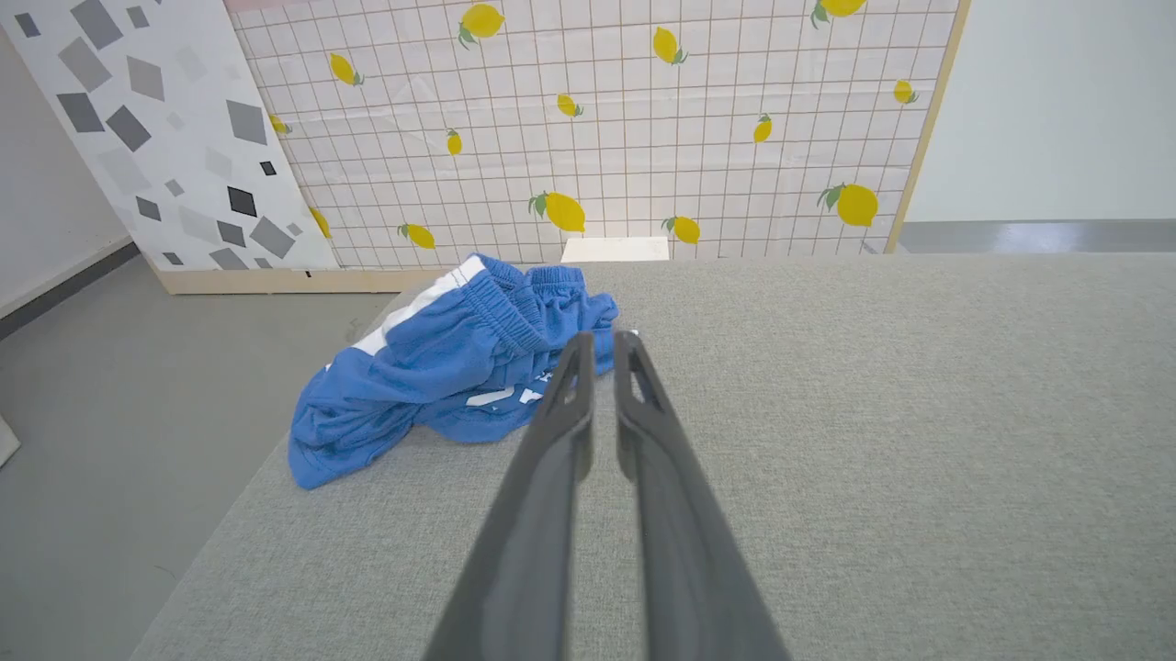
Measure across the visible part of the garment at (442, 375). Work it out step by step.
Physical span ≈ 22.7 cm
Edges: (292, 472), (584, 284)
Apparent span = √((584 - 292)² + (472 - 284)²) = 347 px
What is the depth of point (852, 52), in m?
0.743
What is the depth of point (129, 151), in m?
0.974
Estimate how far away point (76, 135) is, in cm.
95.5
